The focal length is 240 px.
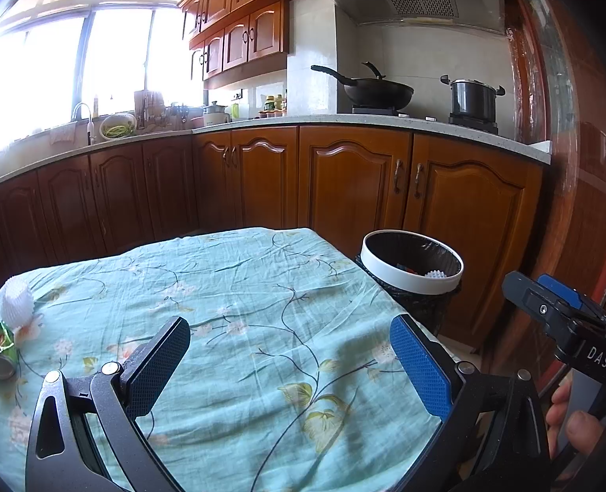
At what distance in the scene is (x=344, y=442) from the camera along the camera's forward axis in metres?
0.142

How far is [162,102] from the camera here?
4.537 feet

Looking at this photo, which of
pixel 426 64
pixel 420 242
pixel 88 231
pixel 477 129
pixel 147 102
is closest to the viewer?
pixel 420 242

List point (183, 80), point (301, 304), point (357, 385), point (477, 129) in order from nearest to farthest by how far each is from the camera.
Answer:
1. point (357, 385)
2. point (301, 304)
3. point (477, 129)
4. point (183, 80)

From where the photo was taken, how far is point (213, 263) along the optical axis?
1.330ft

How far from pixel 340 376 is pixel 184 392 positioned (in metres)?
0.149

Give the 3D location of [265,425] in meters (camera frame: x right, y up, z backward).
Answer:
(-0.028, -0.148, -0.159)

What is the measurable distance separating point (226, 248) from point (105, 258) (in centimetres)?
27.6

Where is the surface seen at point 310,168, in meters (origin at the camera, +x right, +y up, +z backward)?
(0.030, 0.302, -0.924)

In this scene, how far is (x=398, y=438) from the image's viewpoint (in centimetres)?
14.5

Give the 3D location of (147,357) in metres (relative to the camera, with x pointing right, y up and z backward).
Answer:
(-0.055, -0.040, -0.067)

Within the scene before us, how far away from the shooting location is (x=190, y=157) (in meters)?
1.415

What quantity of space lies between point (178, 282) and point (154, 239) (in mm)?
1295

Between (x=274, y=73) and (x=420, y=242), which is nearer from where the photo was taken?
(x=420, y=242)

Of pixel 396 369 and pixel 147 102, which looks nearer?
pixel 396 369

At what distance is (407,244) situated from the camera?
0.495m

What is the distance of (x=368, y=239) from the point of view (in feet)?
1.485

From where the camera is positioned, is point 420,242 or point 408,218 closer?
point 420,242

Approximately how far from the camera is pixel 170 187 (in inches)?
54.01

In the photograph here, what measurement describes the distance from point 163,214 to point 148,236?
0.578ft

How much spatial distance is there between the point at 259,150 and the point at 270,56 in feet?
2.313

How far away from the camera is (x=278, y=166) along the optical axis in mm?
1018

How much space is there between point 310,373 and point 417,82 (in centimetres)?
136.0
